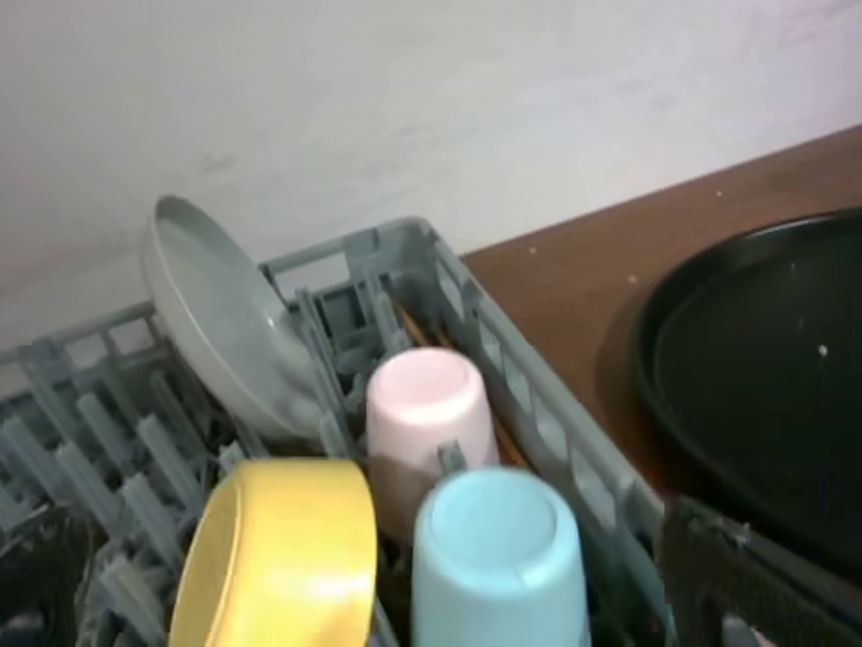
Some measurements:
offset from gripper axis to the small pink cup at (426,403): right 0.023 metres, down 0.082 metres
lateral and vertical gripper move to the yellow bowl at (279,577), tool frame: left 0.034 metres, down 0.098 metres
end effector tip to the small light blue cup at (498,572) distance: 0.113 metres
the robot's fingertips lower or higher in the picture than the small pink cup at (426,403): lower
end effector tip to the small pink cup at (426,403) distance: 0.181 metres
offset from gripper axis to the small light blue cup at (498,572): right 0.040 metres, down 0.084 metres
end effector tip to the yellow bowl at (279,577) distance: 0.127 metres
